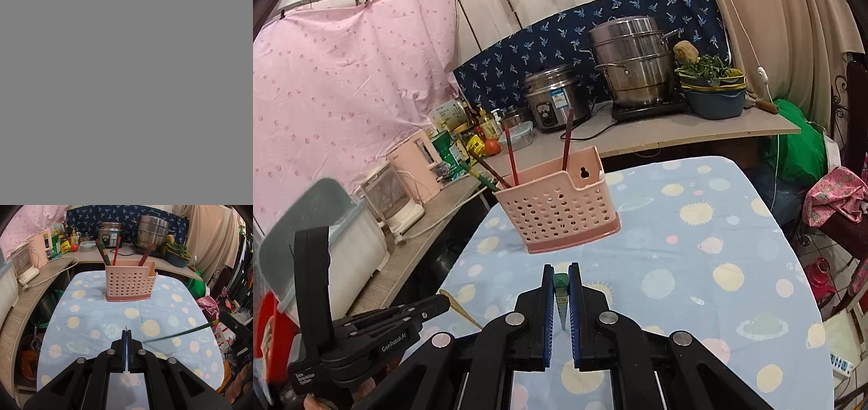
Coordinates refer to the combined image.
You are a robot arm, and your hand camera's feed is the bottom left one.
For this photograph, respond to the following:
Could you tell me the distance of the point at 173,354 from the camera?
0.25m

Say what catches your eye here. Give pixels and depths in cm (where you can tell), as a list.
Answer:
- pink perforated utensil holder [130, 282]: 32.2 cm
- rice cooker [110, 235]: 65.6 cm
- steel steamer pot [152, 235]: 58.9 cm
- power cord [52, 276]
- pink kettle [42, 249]

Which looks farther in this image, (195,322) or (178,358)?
(195,322)

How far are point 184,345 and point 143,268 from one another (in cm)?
29.1

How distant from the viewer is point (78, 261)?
0.49m

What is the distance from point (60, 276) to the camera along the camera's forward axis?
0.56 m

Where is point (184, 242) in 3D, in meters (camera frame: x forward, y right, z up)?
(0.800, 0.678, 0.766)

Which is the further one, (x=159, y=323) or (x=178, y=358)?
(x=159, y=323)

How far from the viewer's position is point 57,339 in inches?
9.30

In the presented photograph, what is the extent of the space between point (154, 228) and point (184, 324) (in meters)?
0.72

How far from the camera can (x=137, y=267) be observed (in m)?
0.28

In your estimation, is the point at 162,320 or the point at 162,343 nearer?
the point at 162,343

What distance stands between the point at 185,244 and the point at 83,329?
4.192 ft

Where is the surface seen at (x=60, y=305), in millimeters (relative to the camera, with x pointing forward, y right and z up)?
(326, -264, 6)

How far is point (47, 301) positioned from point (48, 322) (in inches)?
4.95

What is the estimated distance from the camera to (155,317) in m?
0.34

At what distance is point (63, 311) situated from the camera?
31.0 centimetres

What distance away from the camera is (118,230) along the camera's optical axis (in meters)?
0.65
